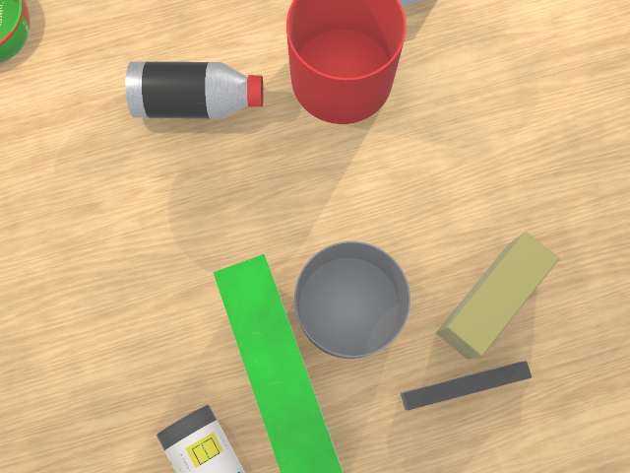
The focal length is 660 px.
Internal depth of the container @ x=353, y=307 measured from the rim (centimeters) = 6.0 centimetres
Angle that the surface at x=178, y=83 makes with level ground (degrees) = 11°
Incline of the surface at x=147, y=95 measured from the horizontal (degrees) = 36°
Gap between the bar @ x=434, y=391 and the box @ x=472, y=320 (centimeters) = 1.4 centimetres
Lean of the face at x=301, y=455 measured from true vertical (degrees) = 90°
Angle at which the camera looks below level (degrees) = 77°
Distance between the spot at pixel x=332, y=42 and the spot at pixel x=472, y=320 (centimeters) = 31.3 centimetres
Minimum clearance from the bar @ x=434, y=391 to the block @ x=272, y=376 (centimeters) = 7.1 centimetres
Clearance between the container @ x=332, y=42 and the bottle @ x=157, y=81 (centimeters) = 2.7 centimetres
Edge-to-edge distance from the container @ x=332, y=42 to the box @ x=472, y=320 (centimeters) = 18.2 centimetres
